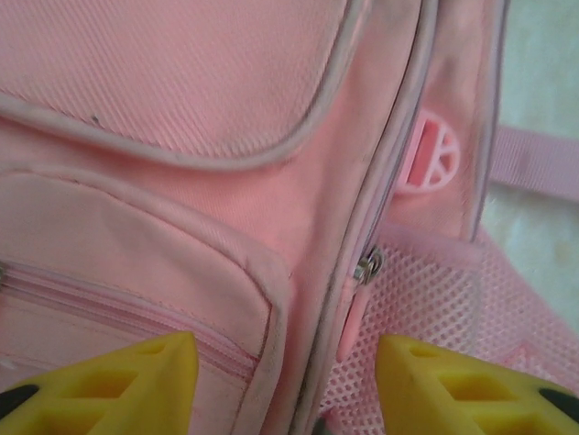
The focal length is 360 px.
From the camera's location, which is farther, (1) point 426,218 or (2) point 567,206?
(2) point 567,206

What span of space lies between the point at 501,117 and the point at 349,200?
10.7cm

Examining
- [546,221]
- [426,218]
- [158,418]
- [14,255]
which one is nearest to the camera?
[158,418]

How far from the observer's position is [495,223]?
0.573ft

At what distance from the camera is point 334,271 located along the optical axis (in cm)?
12.5

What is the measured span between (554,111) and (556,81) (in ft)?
0.050

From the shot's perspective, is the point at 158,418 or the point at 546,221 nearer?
the point at 158,418

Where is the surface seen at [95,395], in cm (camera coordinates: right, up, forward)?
(-4.0, -3.6, 7.2)

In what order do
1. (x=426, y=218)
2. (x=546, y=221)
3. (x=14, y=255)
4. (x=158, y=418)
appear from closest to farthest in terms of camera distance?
(x=158, y=418) < (x=14, y=255) < (x=426, y=218) < (x=546, y=221)

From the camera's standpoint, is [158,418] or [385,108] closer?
[158,418]

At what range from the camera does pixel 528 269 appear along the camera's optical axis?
0.570 feet

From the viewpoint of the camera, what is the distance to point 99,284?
120mm

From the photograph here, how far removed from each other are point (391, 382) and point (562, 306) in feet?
0.457

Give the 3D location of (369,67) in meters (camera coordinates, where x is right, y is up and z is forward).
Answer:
(0.029, 0.053, 0.129)

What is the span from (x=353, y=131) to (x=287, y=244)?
0.151 feet

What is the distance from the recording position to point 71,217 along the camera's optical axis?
0.120m

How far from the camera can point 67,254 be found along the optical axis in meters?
0.120

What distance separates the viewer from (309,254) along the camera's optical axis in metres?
0.128

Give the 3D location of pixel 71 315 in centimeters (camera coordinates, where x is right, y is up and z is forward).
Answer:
(-7.4, -3.3, 11.9)

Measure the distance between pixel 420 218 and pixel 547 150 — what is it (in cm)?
8.7

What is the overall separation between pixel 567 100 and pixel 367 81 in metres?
0.120

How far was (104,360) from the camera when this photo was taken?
0.075 m

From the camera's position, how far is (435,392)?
0.064 meters
